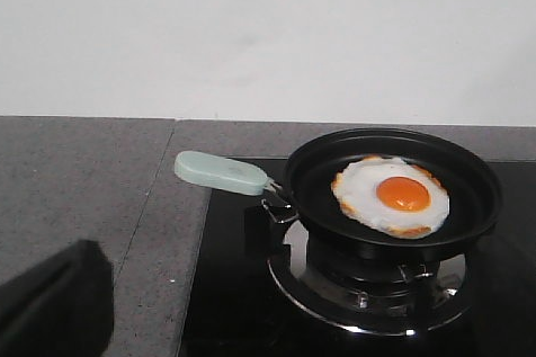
**In this photo, which edge of the egg seen at column 389, row 194 faces toward the light green handle: right or left?
A. left
B. right**
A

**The burner would end up on which side, right or left, if the picture were turned through 360°?
A. right
B. left**
A

**If the egg seen at column 389, row 194 should be pushed away from the light green handle, do the fingers go on its left or right side in the camera image?
A. right
B. left**
B

**Tearing strips off a print of this image starting at its bottom, which of the egg seen at column 389, row 194 or the burner is torn away first?
A. the egg
B. the burner**
B

**In normalised coordinates running from -1 at the left edge to +1 at the right edge, is the burner's horizontal coordinate positive or negative?
A. positive
B. negative**
A

**For someone standing in front of the camera and facing it, is the frying pan seen at column 469, row 179 to their left or right?
A. left
B. right**
A

